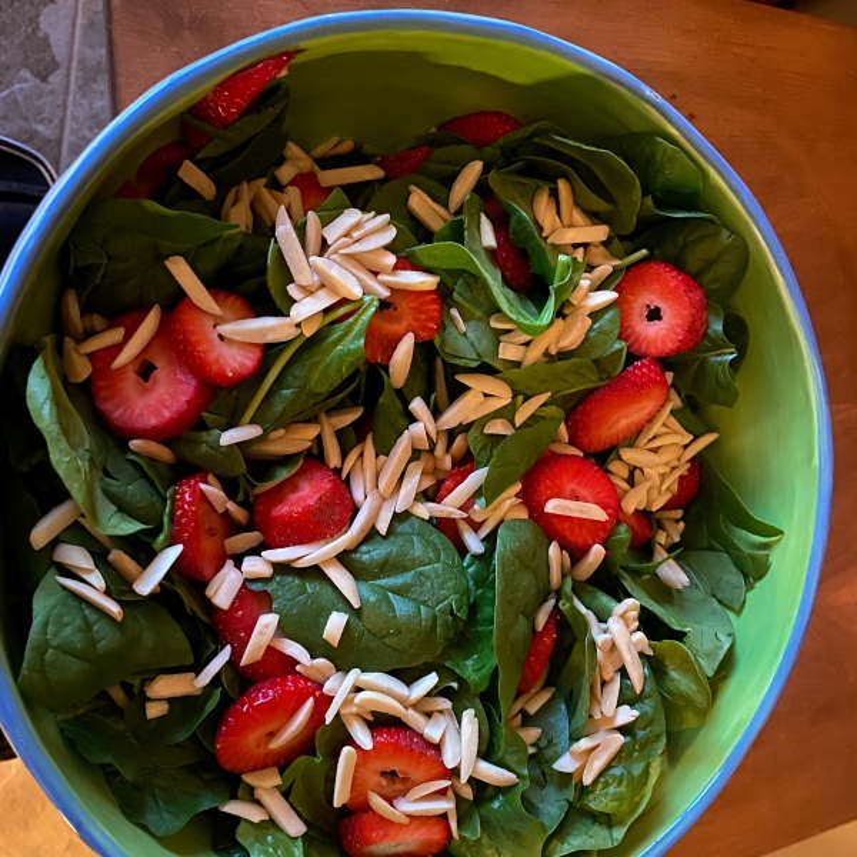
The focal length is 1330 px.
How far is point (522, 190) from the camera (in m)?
0.42
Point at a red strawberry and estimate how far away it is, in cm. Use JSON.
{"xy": [147, 387], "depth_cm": 38.6}
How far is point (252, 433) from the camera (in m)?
0.39
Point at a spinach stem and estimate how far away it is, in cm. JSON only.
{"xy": [289, 356], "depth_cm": 39.5}
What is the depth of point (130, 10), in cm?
43.0
